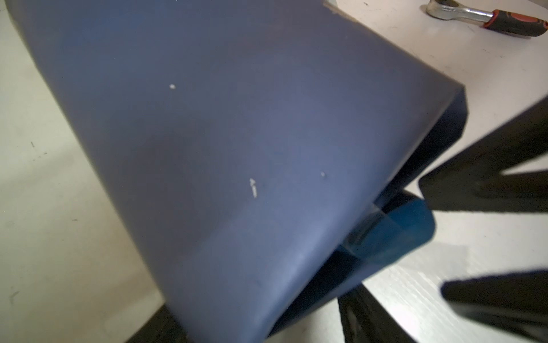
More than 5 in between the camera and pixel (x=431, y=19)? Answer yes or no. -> Yes
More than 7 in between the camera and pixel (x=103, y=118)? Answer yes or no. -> No
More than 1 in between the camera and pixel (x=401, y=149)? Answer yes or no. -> Yes
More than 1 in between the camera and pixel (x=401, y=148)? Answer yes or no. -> Yes
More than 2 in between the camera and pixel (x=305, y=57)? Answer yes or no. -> Yes
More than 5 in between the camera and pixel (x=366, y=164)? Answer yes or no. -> No
